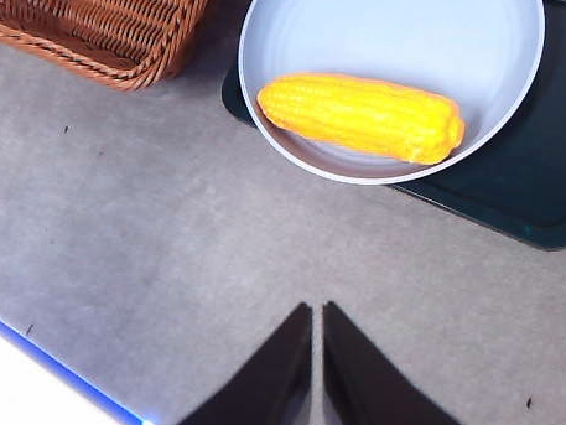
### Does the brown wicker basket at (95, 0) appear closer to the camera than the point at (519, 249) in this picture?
no

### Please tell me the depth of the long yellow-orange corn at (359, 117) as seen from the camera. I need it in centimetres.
I'd say 32.7 centimetres.

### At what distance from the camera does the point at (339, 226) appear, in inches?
Looks like 14.6 inches.

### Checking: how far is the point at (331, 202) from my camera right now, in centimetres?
It's roughly 37.5 centimetres from the lens.

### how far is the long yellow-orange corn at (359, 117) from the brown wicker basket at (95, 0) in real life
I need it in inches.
About 10.9 inches.

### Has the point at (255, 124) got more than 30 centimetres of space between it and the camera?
yes

